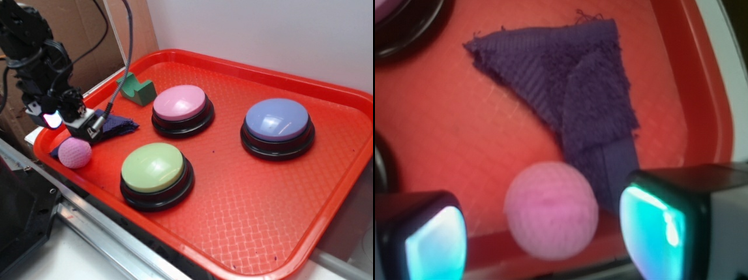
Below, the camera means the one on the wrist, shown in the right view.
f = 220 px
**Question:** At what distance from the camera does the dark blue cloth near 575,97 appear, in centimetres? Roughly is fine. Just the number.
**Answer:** 10

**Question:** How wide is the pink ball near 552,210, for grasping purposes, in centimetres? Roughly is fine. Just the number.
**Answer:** 4

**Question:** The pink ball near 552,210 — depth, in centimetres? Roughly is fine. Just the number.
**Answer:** 8

